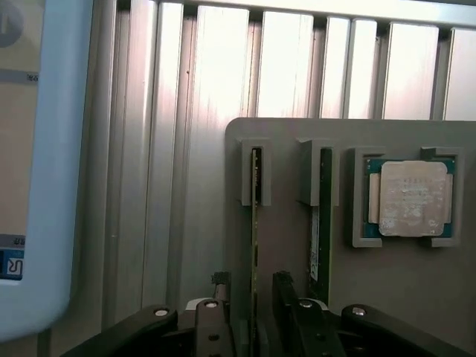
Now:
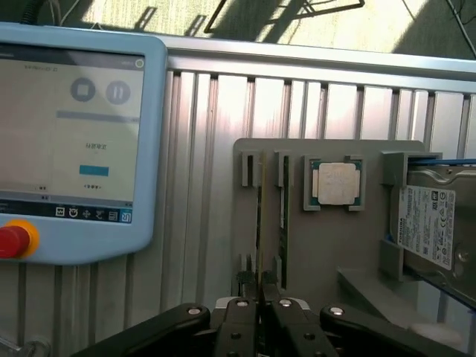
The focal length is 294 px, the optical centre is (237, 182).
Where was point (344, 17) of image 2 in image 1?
out of view
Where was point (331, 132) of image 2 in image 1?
[395, 107]
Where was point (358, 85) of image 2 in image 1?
[442, 27]
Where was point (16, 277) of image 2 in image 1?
out of view
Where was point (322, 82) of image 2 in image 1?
[379, 22]
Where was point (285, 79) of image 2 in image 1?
[316, 16]
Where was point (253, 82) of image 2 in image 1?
[259, 21]
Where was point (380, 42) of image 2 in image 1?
hidden
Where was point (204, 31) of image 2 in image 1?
hidden
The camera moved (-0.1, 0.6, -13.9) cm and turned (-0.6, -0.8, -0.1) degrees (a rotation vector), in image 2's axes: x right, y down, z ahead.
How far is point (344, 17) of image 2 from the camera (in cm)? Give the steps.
In image 1: out of view, so can't triangulate
Depth by eye ≈ 114.4 cm
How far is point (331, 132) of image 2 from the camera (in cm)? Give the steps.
In image 1: (395, 107)
Lens distortion: small
Without the rotation = (395, 107) rotated by (0.6, 0.8, 0.1) degrees = (401, 103)
Shift in x = 401 − 331 = 70 px
Pixels from centre = 401 − 237 = 164 px
Depth = (focal length × move right − pixels from centre × move ahead) ÷ shift = (294 × (-0.1) − 164 × (-13.9)) ÷ 70 = (-29.4 − (-2279.6)) ÷ 70 = 2250.2 ÷ 70 = 32.1 cm
